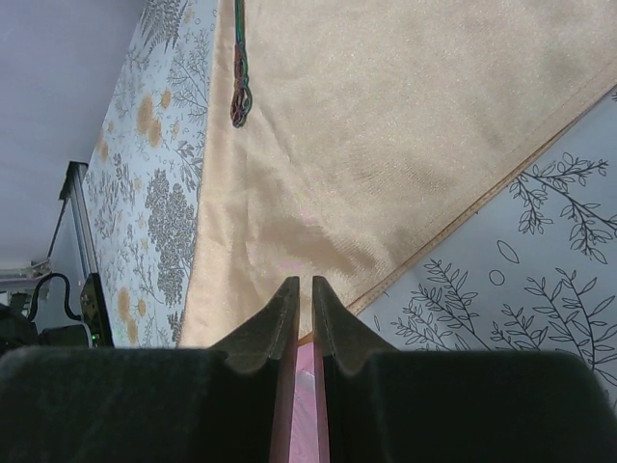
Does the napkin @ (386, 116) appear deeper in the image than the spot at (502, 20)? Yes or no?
Yes.
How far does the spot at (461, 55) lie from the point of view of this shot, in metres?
0.17m.
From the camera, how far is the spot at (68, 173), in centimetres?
64cm.
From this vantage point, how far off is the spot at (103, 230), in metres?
0.51m.
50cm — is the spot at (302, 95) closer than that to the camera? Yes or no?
Yes.
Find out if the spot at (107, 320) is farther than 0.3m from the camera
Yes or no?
Yes.
